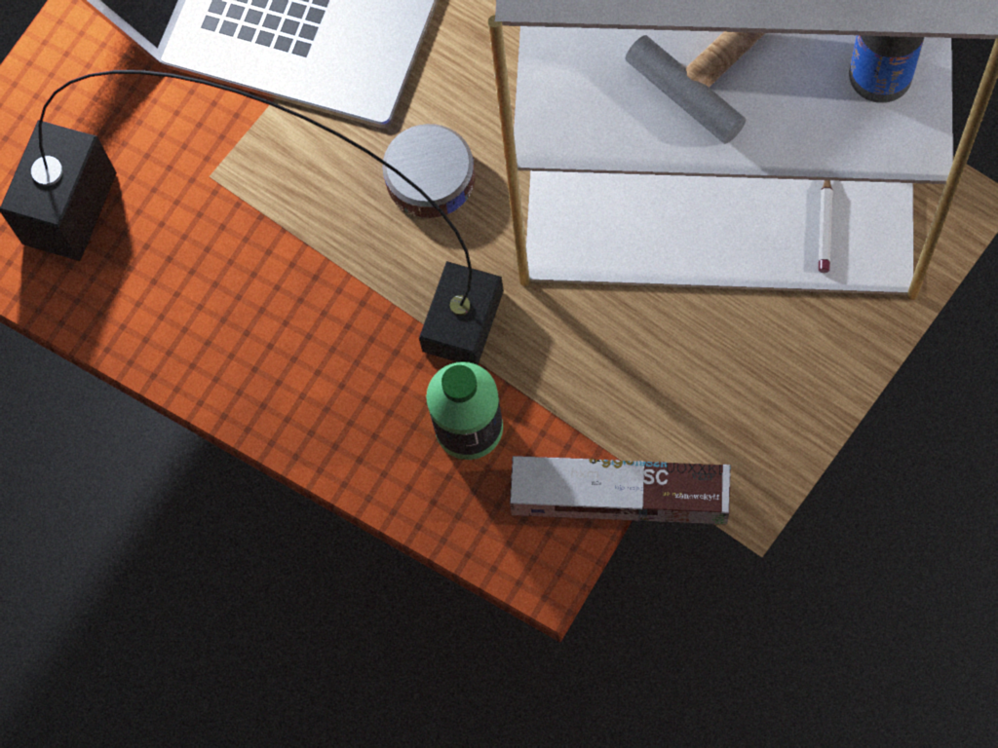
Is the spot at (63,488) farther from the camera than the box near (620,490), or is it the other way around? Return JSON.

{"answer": "spot at (63,488)"}

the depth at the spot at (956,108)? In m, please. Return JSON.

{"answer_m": 2.79}

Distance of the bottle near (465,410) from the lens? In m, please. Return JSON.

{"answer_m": 1.81}

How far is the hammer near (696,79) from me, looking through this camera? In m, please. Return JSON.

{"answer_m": 1.71}

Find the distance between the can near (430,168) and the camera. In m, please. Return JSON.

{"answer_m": 1.96}

